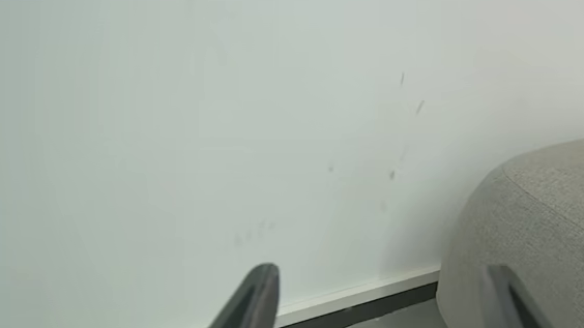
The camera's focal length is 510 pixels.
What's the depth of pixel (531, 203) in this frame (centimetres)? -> 49.1 cm
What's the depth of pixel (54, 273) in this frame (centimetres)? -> 54.2 cm
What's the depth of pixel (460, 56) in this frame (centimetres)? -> 62.7 cm
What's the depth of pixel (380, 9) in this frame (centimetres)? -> 56.7 cm
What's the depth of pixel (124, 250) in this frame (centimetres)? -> 56.2 cm
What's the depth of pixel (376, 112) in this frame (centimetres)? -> 61.5 cm
